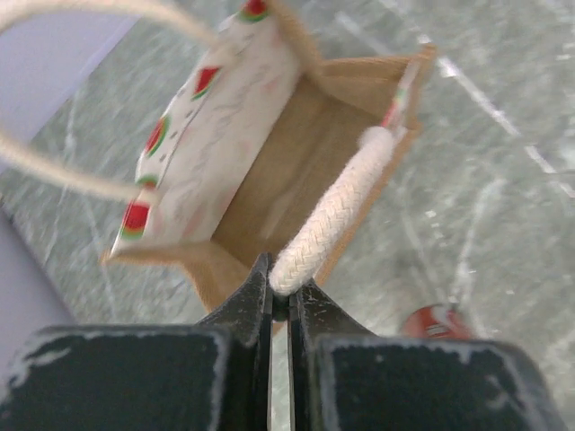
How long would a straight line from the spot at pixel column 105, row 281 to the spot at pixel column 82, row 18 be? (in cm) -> 29.7
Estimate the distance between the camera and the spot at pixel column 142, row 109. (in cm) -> 40.9
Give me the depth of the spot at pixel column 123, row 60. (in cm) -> 41.5
